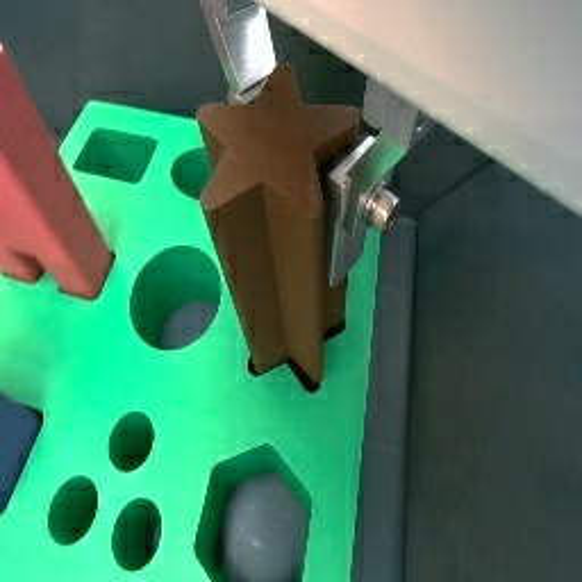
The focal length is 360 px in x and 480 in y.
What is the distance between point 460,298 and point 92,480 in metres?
0.221

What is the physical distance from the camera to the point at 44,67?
0.298 metres

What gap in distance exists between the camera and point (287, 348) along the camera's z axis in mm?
176

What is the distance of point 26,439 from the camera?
0.169m

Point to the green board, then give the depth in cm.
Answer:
(80,421), 17.6 cm

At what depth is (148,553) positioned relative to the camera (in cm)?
18.7

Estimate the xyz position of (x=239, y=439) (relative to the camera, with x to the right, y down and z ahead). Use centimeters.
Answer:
(-2.2, 5.4, 17.3)

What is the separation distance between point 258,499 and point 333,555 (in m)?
0.065

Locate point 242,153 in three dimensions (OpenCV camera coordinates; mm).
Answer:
(-14, -35, 121)

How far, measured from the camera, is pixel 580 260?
17.8cm

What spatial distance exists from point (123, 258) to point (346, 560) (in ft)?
0.568

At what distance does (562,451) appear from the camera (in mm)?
155

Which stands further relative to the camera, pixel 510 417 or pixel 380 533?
pixel 380 533

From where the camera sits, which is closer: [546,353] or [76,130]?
[546,353]

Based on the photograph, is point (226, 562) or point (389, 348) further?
point (389, 348)

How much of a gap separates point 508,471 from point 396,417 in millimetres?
68

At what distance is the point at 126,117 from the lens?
268 millimetres

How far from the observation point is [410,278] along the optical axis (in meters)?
0.266
